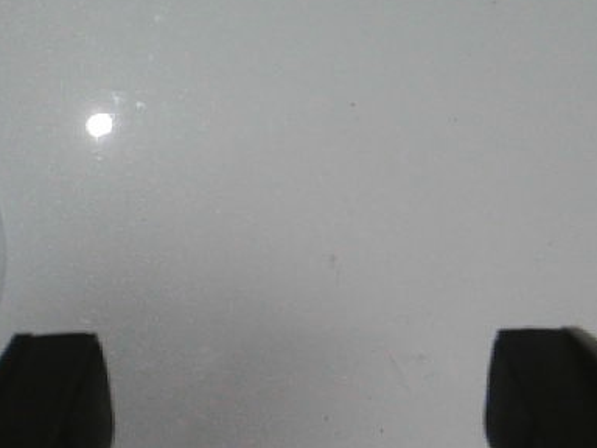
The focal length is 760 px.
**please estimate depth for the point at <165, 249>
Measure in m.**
It's 0.378 meters away.

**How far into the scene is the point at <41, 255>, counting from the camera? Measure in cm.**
37.5 centimeters from the camera.

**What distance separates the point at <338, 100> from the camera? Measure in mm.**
Somewhere near 413 millimeters.

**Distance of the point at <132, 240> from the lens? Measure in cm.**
I'd say 37.9 centimeters.

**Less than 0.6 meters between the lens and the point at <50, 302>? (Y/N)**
Y

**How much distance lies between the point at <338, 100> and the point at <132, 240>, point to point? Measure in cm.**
It comes to 13.3 centimeters.

